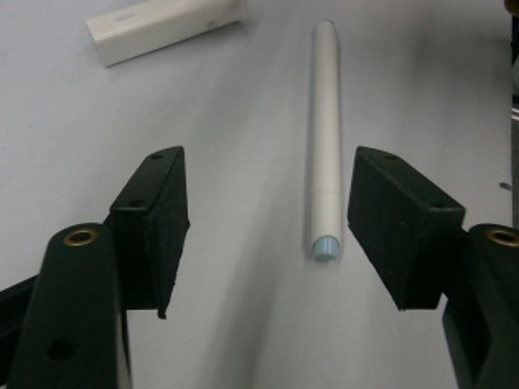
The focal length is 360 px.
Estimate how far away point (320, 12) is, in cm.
23.5
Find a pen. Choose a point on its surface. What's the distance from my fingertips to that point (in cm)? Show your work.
Where the fingertips would meet: pixel (275, 197), depth ≈ 11.2 cm
Pen: pixel (323, 132), depth ≈ 17.9 cm
Ahead = object depth − fingertip depth = 17.9 − 11.2 = 6.7 cm
Right of the fingertips ≈ 3.0 cm
Down from the fingertips ≈ -3.1 cm
Straight-line distance = √(ahead² + right² + down²) = √(6.7² + 3.0² + (-3.1)²) = 8.0 cm
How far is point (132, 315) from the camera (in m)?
0.14
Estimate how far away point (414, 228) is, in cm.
7.8
